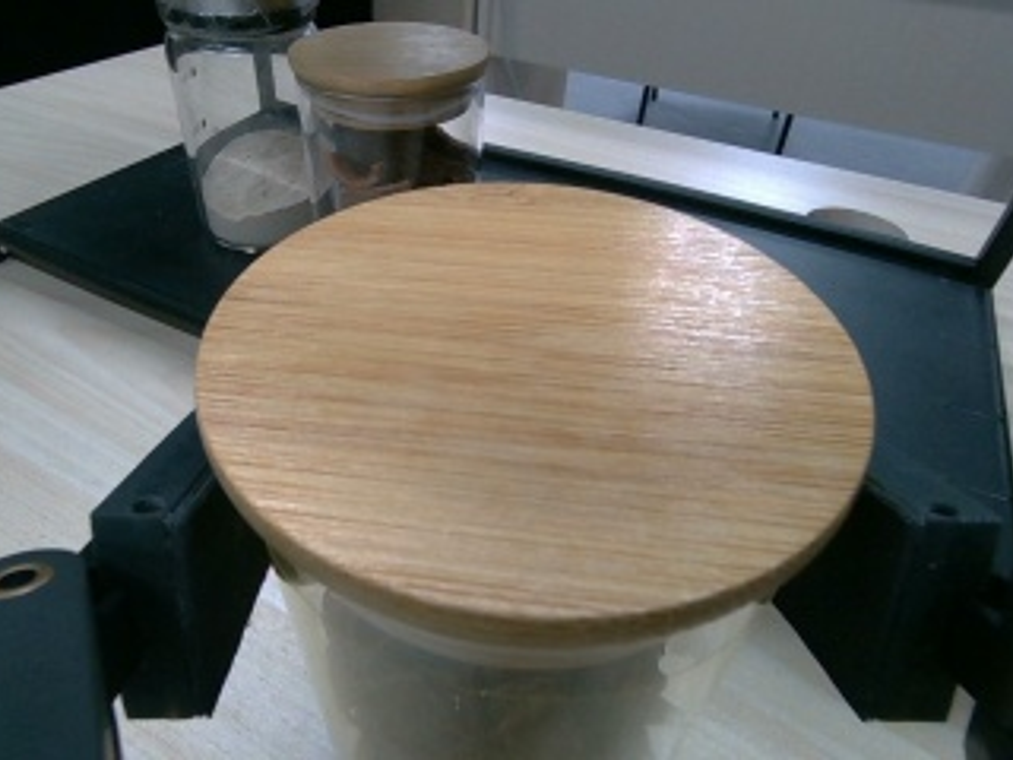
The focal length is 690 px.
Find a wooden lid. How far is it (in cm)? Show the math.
Position in the image: (533, 391)
Endpoints: (201, 414), (872, 414)
Apparent size = 872 - 201 = 671 px
Actual size: about 5.8 cm
Distance from the camera = focal length * actual size / apparent size = 690 * 5.8 / 671 = 6.0 cm
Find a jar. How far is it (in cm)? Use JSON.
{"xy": [387, 74], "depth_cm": 20.8}
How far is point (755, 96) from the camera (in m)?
1.40
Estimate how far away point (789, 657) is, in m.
0.17
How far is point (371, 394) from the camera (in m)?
0.06
